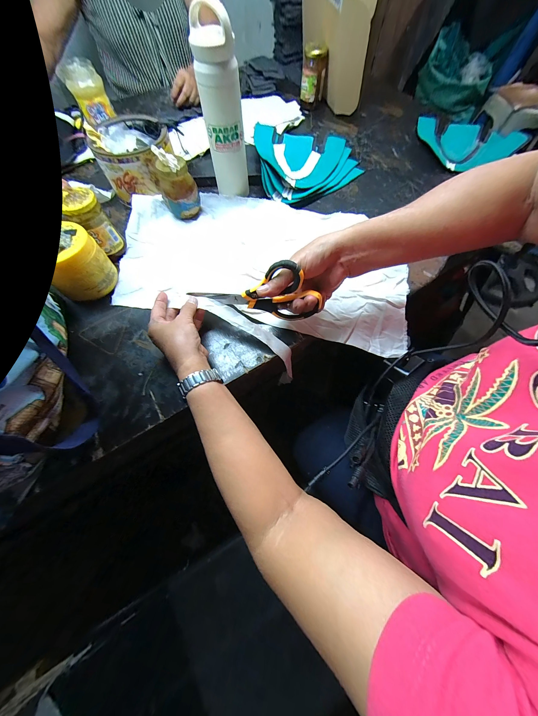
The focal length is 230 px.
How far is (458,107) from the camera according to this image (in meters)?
1.19

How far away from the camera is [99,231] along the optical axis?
0.40 m

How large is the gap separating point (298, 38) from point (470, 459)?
1.23m

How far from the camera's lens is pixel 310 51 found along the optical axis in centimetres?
57.5

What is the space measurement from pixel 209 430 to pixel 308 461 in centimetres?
25.0

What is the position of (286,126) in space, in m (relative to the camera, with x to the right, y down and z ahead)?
(0.047, -0.617, 0.612)

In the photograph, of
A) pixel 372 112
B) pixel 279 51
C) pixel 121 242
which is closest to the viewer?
pixel 121 242

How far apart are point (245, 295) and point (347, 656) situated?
0.34 meters

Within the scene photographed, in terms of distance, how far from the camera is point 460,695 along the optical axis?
4.15 inches

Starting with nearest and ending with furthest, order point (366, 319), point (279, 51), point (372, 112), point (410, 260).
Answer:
point (410, 260), point (366, 319), point (372, 112), point (279, 51)

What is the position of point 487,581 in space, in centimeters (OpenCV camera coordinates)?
(12.4, 12.7, 13.1)

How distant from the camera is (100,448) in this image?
30.6 centimetres

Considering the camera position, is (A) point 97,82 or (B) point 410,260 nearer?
(B) point 410,260

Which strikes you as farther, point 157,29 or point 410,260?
point 157,29

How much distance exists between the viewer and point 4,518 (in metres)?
0.27

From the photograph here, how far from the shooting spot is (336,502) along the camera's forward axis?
1.235 feet

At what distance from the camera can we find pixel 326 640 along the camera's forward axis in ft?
0.51

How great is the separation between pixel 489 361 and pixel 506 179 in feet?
0.61

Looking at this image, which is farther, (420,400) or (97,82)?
(97,82)

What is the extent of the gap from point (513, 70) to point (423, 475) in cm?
204.5

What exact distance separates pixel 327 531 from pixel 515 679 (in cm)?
11.2

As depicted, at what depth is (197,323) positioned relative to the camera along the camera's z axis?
0.36 meters

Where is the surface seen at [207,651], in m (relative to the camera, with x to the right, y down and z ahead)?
(-0.102, 0.490, 0.383)
